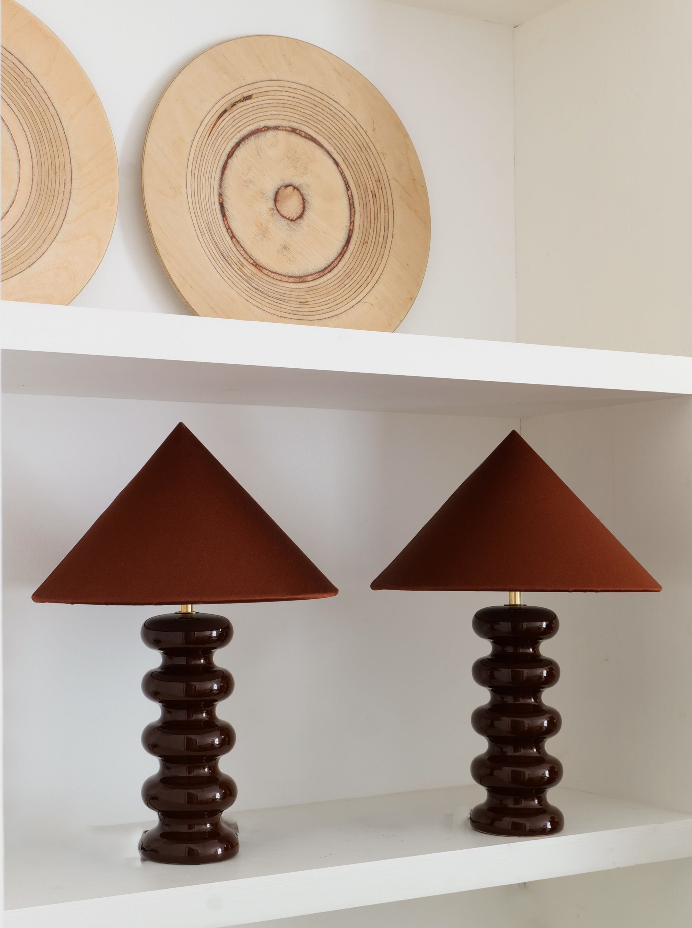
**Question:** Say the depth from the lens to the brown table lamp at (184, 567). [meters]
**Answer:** 1.57 metres

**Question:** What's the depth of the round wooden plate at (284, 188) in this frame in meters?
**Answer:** 1.98 metres

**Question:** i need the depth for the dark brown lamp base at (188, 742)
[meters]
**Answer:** 1.66 metres

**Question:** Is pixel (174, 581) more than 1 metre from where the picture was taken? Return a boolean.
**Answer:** true

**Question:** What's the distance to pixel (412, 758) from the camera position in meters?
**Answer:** 2.06 metres

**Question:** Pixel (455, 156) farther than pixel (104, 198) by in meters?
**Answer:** 0.34 metres

